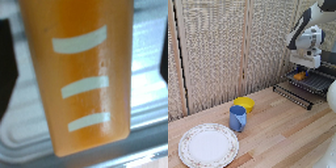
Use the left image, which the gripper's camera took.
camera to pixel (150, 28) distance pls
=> Around 96 millimeters
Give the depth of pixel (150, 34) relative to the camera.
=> Around 97 millimeters
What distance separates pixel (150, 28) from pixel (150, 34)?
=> Around 3 millimeters
